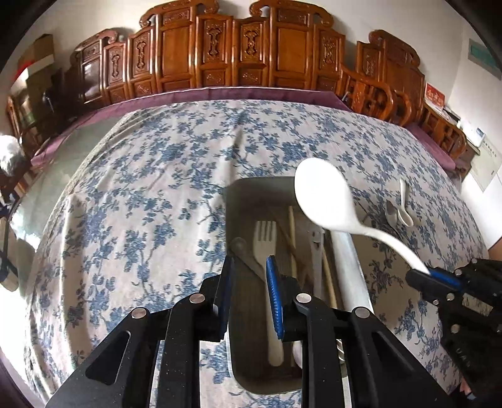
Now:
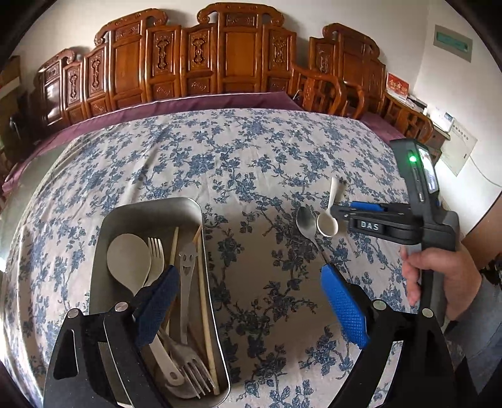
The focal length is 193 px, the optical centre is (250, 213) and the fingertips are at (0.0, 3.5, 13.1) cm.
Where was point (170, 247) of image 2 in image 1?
[288, 224]
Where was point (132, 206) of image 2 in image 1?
[255, 180]
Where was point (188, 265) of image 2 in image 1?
[317, 241]
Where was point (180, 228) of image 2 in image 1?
[294, 207]
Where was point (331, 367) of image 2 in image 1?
[412, 333]
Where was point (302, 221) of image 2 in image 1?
[387, 213]
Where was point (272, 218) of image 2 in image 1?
[365, 208]
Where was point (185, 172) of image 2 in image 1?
[280, 156]
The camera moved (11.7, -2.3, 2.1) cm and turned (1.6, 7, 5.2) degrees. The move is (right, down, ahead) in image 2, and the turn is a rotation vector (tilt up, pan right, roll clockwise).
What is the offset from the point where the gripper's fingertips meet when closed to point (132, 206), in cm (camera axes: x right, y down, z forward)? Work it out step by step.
Match in image 1: (255, 180)
Lens distortion: too large to triangulate
Depth by eye ≈ 19.4 cm
Right of the camera ≈ -13.7 cm
Down from the camera ≈ -0.8 cm
From the fingertips = (right, down, depth) - fingertips = (-13.7, -0.8, 19.4) - (0.0, 3.5, 13.1) = (-13.7, -4.3, 6.3) cm
Would the fingertips close on that exact spot? no
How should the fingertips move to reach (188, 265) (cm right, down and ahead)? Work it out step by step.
Match in image 1: (317, 241)
Lens distortion: too large to triangulate
Depth by eye ≈ 18.8 cm
Right of the camera ≈ -6.5 cm
Down from the camera ≈ 5.4 cm
From the fingertips = (right, down, depth) - fingertips = (-6.5, 5.4, 18.8) - (0.0, 3.5, 13.1) = (-6.5, 1.9, 5.7) cm
Would the fingertips close on that exact spot? no
